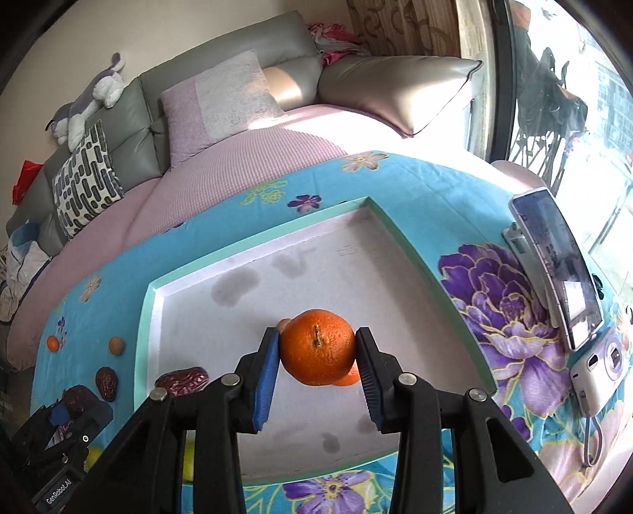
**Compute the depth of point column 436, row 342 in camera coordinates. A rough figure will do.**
I'd say 174 mm.

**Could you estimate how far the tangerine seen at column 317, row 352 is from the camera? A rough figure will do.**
That's 105 mm.

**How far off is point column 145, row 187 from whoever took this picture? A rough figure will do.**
It's about 741 mm away.

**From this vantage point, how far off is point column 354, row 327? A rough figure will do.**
About 201 mm from the camera.

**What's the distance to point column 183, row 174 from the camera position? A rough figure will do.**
It's about 553 mm away.

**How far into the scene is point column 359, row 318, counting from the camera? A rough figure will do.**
Roughly 205 mm.

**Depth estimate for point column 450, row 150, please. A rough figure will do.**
I'd say 349 mm.

